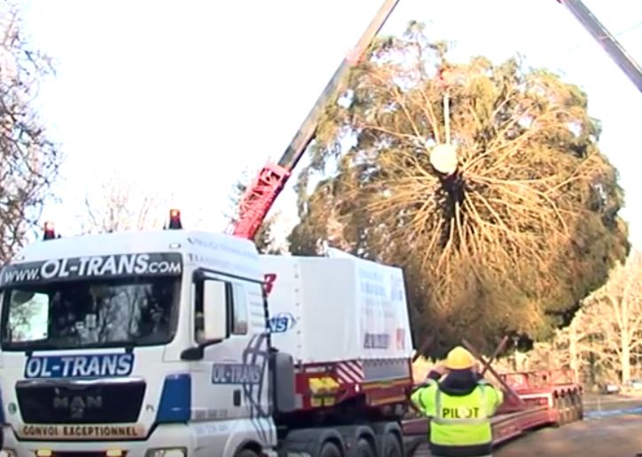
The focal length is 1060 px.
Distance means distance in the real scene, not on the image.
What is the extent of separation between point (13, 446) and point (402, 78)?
61.1 ft

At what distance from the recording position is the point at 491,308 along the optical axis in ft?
85.1

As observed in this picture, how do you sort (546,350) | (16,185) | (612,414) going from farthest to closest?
1. (546,350)
2. (612,414)
3. (16,185)

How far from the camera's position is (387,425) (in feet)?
47.2

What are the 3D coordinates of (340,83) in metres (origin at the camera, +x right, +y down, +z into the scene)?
(0.48, -3.62, 26.50)

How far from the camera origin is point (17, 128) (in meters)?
18.1

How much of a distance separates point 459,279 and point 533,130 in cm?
410

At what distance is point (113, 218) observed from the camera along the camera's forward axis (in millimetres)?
44312

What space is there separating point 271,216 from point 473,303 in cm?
815

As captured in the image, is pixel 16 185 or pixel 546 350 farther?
pixel 546 350

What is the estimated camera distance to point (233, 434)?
981cm

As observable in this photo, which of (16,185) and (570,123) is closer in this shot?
(16,185)

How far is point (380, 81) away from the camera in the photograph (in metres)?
26.2

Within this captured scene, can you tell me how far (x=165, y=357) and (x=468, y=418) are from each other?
102 inches

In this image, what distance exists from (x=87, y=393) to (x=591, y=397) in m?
50.5

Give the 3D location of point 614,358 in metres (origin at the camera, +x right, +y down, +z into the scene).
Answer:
(21.77, 9.59, 78.31)

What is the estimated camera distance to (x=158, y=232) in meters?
9.70

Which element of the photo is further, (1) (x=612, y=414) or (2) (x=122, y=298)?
(1) (x=612, y=414)

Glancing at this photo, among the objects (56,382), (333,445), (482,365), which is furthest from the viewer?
(482,365)

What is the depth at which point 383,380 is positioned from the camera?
1427 centimetres

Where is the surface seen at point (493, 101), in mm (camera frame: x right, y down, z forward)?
(4253, -3127, 26078)

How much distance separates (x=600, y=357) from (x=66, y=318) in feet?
239

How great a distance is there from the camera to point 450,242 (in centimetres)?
2592
